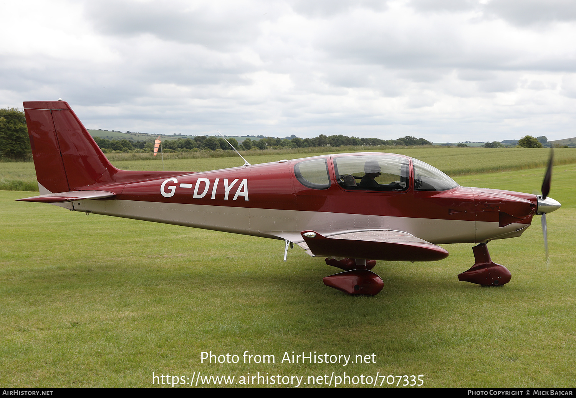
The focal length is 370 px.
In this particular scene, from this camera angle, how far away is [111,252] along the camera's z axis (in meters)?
9.09

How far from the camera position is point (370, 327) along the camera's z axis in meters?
4.96

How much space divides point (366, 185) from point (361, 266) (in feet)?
4.34

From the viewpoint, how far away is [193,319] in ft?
16.7

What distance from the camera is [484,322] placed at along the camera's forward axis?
503 cm

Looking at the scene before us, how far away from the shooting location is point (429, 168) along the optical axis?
634 centimetres

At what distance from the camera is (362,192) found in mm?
6098

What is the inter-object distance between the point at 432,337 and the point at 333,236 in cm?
175

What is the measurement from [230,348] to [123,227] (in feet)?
31.1

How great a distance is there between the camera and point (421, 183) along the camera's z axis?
6125 millimetres

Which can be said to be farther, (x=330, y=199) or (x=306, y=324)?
(x=330, y=199)

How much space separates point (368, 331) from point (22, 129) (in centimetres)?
5914

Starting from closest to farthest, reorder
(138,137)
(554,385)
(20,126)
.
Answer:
(554,385) < (20,126) < (138,137)

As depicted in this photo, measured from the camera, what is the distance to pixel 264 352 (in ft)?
14.0

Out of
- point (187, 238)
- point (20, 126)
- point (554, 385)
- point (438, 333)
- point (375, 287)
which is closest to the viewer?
point (554, 385)

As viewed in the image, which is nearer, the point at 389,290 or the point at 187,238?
the point at 389,290

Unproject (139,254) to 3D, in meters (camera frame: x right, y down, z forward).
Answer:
(-3.56, 1.33, 8.88)

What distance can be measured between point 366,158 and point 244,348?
12.0ft

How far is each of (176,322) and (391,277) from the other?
13.6 feet

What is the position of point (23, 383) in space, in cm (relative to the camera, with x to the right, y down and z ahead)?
(-258, 180, 362)

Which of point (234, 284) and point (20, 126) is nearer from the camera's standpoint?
point (234, 284)

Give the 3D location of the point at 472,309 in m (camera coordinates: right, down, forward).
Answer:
(2.73, 1.63, 5.48)

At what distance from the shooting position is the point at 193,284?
263 inches
